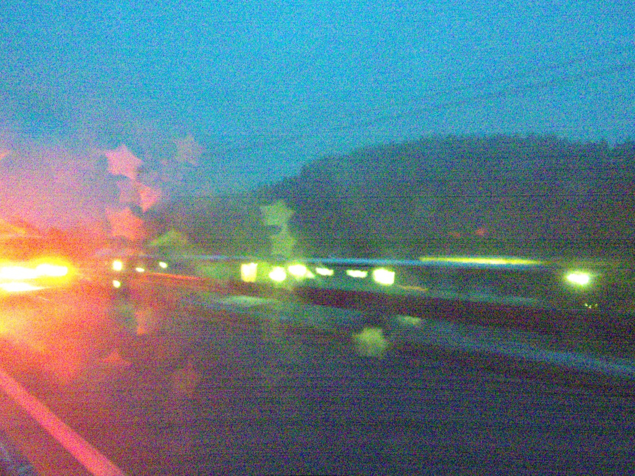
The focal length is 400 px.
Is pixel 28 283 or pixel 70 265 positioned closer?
pixel 28 283

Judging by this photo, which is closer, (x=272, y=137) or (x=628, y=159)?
(x=272, y=137)

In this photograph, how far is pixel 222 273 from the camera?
46.9 metres

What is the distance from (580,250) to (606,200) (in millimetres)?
2575

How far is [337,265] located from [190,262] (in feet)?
57.0

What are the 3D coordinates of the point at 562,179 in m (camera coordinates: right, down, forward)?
(10.45, -2.40, 17.16)

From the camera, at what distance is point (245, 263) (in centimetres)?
4854

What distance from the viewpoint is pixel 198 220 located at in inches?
1027

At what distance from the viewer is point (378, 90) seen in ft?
4.81

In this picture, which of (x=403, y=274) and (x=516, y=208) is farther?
(x=403, y=274)

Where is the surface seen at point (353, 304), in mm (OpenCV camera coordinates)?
(3375, 6068, 36997)

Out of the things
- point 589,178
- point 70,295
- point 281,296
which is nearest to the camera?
point 70,295

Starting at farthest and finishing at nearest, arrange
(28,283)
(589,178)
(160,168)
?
(589,178) > (28,283) > (160,168)

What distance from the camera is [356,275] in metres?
37.1

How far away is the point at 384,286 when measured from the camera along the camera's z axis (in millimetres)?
34946

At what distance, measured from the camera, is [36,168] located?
339 cm

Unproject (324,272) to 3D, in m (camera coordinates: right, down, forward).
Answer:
(0.64, 3.36, 39.96)

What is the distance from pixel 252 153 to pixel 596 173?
20.2 metres

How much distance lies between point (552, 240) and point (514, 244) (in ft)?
5.57

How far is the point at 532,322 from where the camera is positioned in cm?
2680

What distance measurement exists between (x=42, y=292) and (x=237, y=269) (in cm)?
4009

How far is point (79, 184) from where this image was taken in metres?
3.31

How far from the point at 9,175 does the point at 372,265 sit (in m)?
34.3
